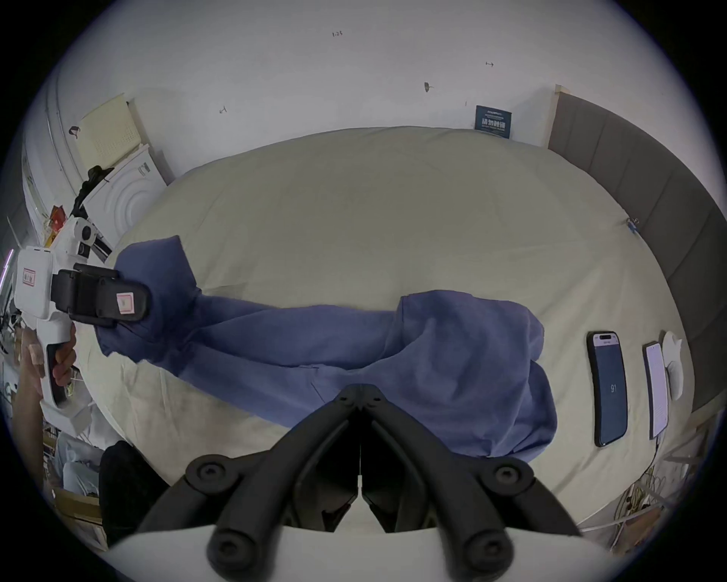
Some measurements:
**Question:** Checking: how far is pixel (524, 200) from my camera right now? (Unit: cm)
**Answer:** around 32 centimeters

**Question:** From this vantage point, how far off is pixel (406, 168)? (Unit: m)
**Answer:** around 0.42 meters

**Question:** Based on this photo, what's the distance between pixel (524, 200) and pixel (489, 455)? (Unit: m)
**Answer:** around 0.43 meters

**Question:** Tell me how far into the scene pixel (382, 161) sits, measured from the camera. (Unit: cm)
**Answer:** around 45 centimeters

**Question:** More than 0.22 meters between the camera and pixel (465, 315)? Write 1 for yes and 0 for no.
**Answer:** 0

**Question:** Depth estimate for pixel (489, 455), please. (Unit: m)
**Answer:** around 0.11 meters

